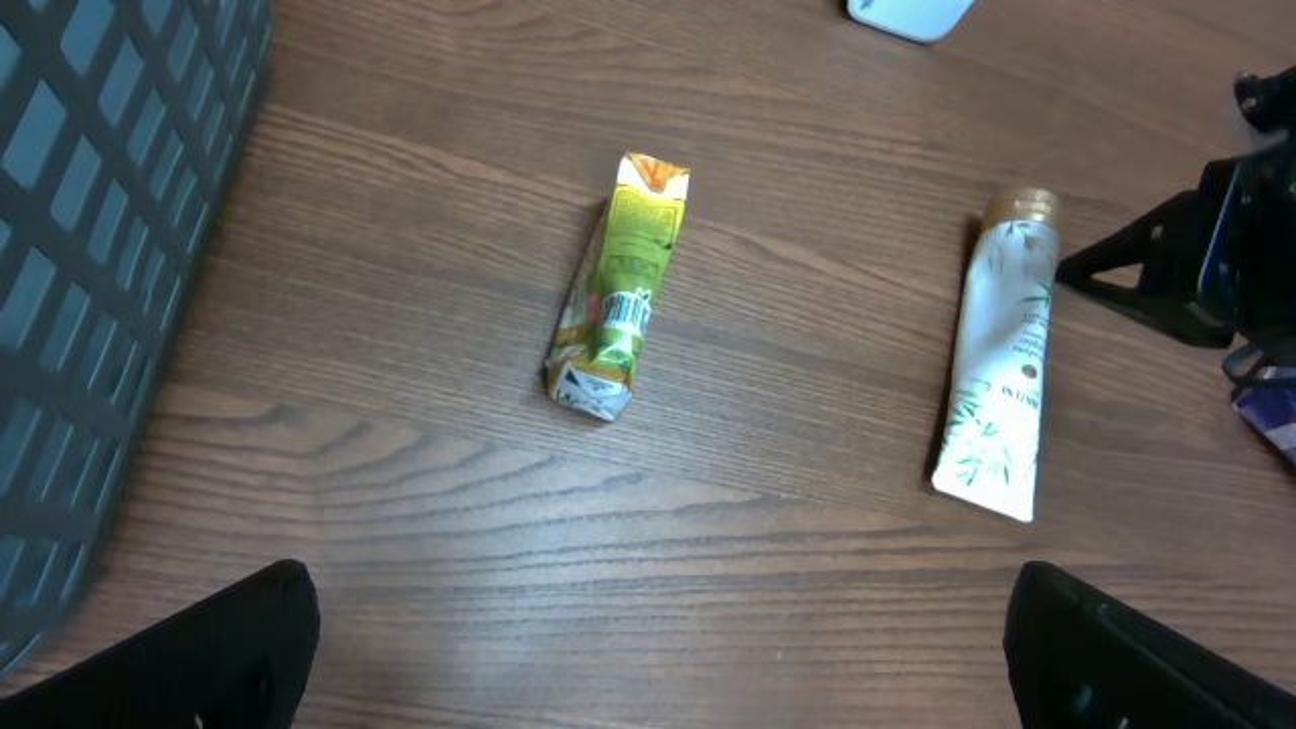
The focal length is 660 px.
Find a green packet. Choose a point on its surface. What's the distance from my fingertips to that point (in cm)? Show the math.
Where the fingertips would meet: at (644, 598), depth ≈ 9.5 cm
Green packet: at (592, 365), depth ≈ 31.0 cm
Ahead = object depth - fingertip depth = 31.0 - 9.5 = 21.5 cm
Right of the fingertips ≈ -2.7 cm
Down from the fingertips ≈ -3.4 cm
Distance = sqrt(ahead^2 + right^2 + down^2) = sqrt(21.5^2 + (-2.7)^2 + (-3.4)^2) = 21.9 cm
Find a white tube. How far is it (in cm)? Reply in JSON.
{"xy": [987, 462], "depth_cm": 39.0}
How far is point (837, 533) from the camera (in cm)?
37.3
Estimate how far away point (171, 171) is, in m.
0.243
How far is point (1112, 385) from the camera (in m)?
0.463
